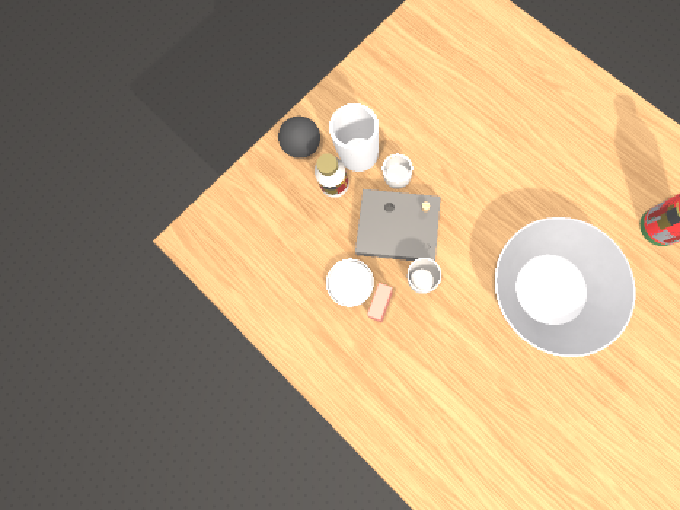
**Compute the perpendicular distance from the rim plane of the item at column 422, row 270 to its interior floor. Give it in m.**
0.068

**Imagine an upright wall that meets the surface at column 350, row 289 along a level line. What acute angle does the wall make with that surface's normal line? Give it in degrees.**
0

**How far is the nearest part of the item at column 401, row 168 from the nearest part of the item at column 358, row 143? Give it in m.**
0.017

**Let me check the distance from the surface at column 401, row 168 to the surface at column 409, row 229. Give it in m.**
0.110

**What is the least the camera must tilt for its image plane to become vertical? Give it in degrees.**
78

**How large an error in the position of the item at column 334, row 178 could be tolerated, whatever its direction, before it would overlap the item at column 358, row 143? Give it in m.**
0.007

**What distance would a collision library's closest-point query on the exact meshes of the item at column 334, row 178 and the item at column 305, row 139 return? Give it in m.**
0.030

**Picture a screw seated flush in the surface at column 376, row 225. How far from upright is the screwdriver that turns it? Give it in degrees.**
0

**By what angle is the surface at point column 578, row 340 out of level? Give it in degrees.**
56

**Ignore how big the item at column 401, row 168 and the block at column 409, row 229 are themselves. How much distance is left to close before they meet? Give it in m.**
0.013

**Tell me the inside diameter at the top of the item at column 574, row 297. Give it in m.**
0.187

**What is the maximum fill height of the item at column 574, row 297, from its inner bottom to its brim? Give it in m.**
0.061

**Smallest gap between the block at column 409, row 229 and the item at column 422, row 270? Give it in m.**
0.007

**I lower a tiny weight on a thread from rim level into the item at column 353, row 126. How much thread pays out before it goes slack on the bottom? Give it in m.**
0.106

